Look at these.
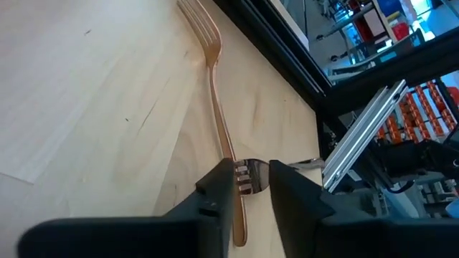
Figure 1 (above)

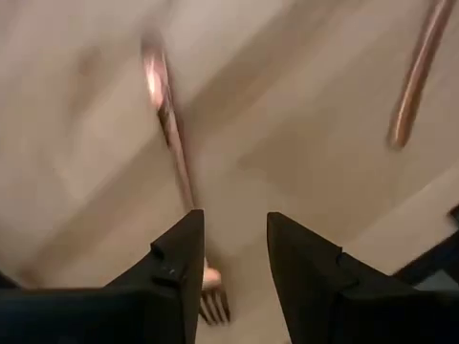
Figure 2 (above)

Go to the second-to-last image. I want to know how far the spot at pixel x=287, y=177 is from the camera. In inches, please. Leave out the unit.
3.3
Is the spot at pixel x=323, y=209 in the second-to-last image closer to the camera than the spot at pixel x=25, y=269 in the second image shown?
Yes.
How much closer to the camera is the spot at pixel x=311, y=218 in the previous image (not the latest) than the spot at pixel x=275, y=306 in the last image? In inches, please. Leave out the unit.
7.2
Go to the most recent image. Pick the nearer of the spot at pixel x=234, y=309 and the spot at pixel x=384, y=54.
spot at pixel x=384, y=54
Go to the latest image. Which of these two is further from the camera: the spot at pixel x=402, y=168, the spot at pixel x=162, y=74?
spot at pixel x=402, y=168
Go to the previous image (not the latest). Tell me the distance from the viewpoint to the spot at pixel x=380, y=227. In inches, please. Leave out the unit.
1.6
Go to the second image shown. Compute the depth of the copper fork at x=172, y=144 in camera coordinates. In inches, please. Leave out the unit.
7.7
